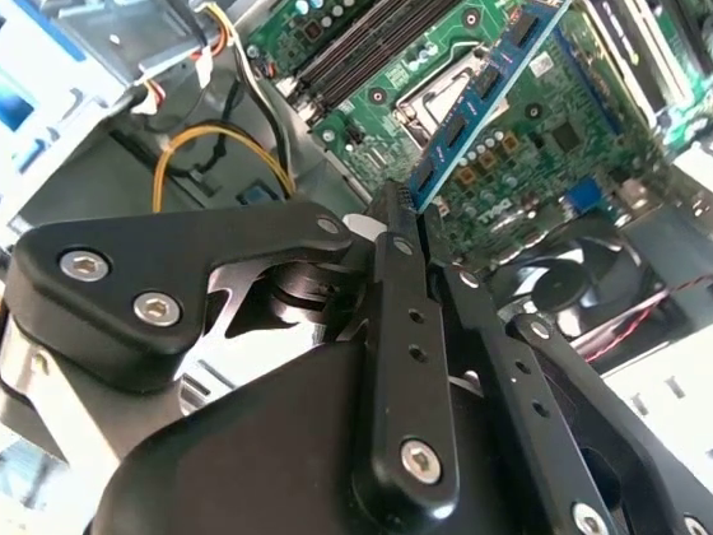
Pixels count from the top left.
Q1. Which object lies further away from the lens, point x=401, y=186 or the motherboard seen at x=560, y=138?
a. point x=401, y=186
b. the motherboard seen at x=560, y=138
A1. b. the motherboard seen at x=560, y=138

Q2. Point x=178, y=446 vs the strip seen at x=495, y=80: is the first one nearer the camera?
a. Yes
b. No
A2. a. Yes

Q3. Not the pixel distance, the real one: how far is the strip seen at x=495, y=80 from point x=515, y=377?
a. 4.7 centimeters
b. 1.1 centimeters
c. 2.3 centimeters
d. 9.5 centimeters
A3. d. 9.5 centimeters

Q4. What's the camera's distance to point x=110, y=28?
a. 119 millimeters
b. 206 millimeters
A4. b. 206 millimeters

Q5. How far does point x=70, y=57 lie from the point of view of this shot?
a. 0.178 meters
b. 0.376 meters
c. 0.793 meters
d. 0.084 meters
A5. a. 0.178 meters

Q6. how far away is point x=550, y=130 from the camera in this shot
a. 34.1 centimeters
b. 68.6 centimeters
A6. a. 34.1 centimeters

